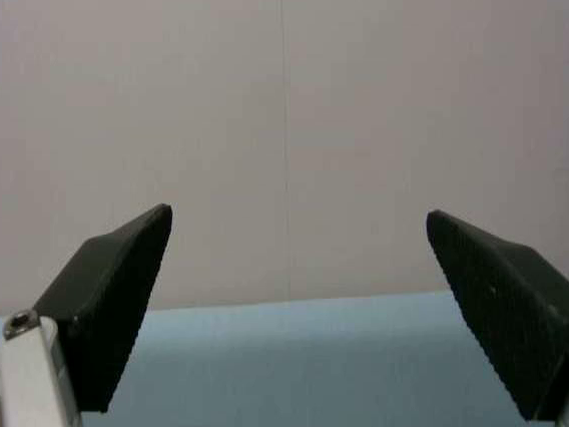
The camera sees point x=323, y=386 at a depth of 61.8 cm.
The range from the camera to point x=557, y=29 is 67.1 cm.
Measured from the camera, point x=41, y=20 is 61.3 cm away.
